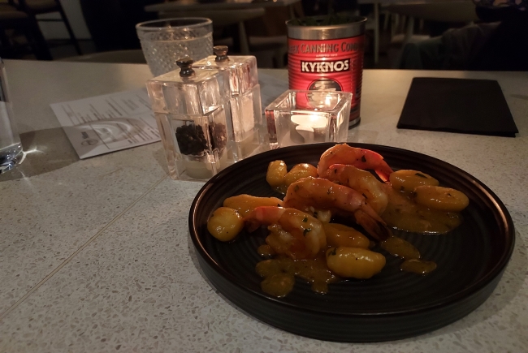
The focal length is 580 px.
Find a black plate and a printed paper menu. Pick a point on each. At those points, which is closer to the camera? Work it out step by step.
Black plate: pixel (379, 292), depth ≈ 38.8 cm
Printed paper menu: pixel (108, 122), depth ≈ 69.5 cm
Comparison: 38.8 < 69.5
Closer to the camera: black plate
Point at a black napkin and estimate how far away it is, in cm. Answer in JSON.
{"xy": [457, 106], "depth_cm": 65.4}
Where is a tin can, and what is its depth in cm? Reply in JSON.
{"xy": [328, 58], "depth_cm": 56.5}
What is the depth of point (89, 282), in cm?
42.4
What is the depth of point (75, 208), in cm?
51.4
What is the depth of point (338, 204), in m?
0.429
